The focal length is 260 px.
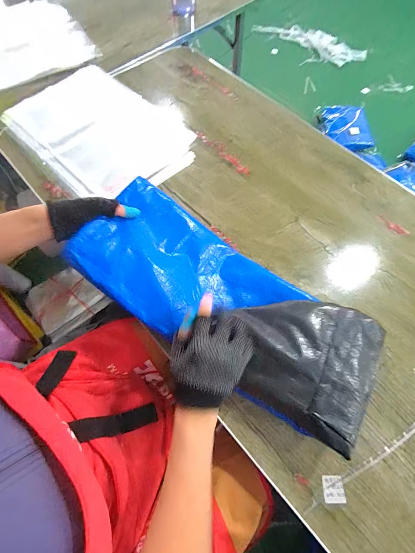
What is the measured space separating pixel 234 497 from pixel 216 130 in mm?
715

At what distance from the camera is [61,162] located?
1.933 ft

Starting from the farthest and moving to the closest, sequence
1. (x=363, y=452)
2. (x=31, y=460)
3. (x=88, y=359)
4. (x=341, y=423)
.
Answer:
(x=88, y=359), (x=363, y=452), (x=341, y=423), (x=31, y=460)

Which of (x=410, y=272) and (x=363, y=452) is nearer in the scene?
(x=363, y=452)

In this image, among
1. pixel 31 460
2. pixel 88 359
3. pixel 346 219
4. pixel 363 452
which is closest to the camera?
pixel 31 460

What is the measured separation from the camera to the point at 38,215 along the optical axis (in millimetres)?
364

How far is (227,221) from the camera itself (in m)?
0.524

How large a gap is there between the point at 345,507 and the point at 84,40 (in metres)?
1.149

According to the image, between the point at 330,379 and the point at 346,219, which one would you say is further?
the point at 346,219

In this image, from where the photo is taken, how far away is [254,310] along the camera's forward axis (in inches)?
15.82

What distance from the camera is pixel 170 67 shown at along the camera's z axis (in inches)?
28.70

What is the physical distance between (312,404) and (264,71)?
1.814 m

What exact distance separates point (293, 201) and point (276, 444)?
1.429ft

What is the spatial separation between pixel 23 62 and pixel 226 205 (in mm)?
722

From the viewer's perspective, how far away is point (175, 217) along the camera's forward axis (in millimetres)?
440

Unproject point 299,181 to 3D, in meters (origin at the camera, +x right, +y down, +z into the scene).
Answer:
(0.199, -0.205, 0.571)

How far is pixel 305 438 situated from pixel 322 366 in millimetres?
113

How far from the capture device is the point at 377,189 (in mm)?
567

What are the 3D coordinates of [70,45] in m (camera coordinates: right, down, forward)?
(-0.373, -0.629, 0.719)

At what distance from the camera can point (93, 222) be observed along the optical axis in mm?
388

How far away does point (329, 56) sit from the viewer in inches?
59.62

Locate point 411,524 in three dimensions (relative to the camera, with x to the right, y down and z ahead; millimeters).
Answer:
(260, 317, 337)

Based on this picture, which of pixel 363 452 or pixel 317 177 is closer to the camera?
pixel 363 452
